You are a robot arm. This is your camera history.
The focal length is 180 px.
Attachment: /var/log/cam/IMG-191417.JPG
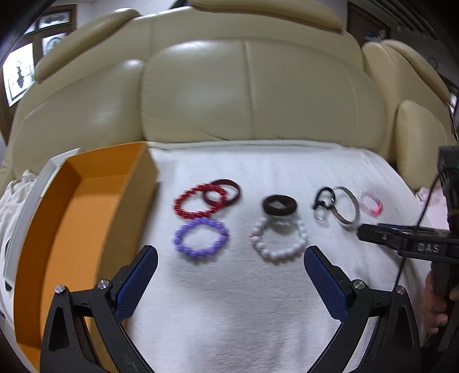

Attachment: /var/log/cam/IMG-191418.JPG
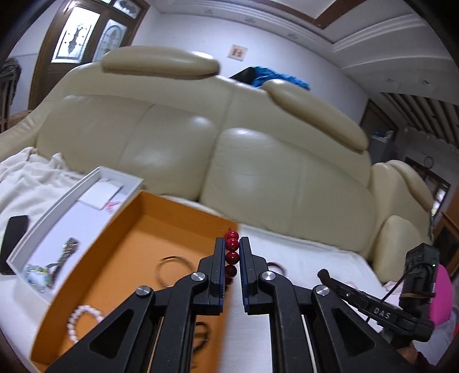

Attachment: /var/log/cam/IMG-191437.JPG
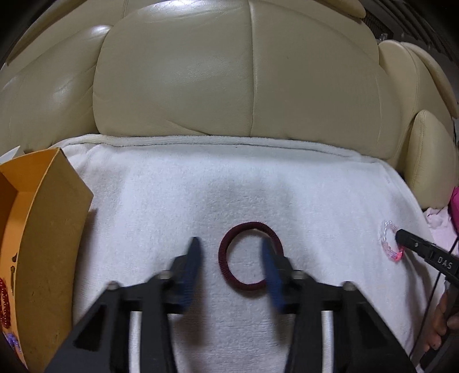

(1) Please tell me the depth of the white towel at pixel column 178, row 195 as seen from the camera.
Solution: Roughly 15.5 cm.
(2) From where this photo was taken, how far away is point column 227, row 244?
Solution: Roughly 12.8 cm.
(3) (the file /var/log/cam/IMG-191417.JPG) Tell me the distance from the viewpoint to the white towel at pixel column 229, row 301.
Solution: Roughly 15.3 cm.
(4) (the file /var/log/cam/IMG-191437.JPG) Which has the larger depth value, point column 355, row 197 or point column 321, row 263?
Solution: Point column 355, row 197.
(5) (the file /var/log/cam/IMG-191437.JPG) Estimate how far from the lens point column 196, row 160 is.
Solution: Roughly 18.8 cm.
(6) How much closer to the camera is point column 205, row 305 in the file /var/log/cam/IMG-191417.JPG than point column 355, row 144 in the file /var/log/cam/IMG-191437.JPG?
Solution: 9.6 cm.
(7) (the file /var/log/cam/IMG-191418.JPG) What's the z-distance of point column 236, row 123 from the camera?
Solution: Roughly 55.9 cm.
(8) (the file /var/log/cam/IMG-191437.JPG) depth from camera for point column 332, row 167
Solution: Roughly 21.4 cm.
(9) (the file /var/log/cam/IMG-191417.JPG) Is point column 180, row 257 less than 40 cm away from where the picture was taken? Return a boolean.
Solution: True
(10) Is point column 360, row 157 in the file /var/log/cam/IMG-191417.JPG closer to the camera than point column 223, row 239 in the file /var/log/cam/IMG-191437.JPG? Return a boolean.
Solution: False
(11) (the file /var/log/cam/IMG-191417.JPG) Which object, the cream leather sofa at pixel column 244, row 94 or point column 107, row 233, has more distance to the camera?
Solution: The cream leather sofa at pixel column 244, row 94.
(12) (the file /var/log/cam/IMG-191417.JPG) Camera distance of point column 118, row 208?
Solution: Roughly 15.2 cm.
